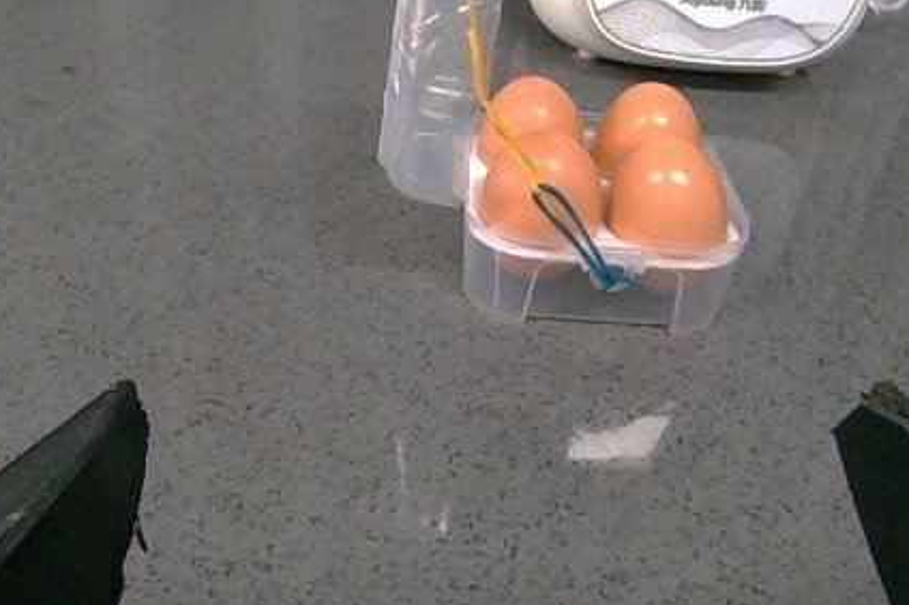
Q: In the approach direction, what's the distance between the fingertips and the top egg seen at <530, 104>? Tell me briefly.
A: 22.7 cm from the fingertips.
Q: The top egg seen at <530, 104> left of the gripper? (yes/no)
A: no
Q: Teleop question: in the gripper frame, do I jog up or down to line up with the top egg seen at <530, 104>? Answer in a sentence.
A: Move the gripper down.
